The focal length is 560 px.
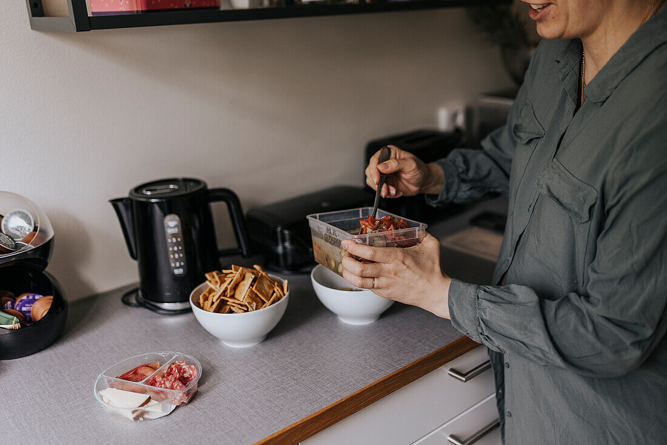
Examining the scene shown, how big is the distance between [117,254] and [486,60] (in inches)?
58.1

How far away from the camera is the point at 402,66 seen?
179 cm

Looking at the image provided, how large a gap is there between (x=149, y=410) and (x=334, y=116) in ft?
3.34

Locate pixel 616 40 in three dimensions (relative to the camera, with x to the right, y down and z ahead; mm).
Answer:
(445, -286, 875)

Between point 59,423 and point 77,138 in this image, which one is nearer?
point 59,423

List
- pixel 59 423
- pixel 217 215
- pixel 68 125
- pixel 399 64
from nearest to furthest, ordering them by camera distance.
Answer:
pixel 59 423 → pixel 68 125 → pixel 217 215 → pixel 399 64

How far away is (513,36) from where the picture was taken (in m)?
1.91

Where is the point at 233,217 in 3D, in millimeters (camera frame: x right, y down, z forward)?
(-230, -13, 1283)

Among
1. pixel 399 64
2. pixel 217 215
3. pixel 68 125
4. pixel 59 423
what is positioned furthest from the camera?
pixel 399 64

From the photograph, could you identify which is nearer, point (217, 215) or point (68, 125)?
point (68, 125)

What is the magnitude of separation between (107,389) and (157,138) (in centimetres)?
63

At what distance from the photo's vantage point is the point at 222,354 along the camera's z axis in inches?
42.5

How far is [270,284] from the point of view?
1.12m

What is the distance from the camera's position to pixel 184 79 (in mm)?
1339

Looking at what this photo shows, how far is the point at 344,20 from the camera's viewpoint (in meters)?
1.58

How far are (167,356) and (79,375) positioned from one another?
158 mm

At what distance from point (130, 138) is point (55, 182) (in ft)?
0.62

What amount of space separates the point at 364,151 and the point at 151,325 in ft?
2.88

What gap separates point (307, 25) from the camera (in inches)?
59.2

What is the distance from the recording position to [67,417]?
90 cm

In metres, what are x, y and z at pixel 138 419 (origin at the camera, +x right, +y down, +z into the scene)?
(-0.31, 0.31, 0.89)

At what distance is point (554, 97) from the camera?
105 centimetres

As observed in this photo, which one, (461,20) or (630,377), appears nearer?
(630,377)
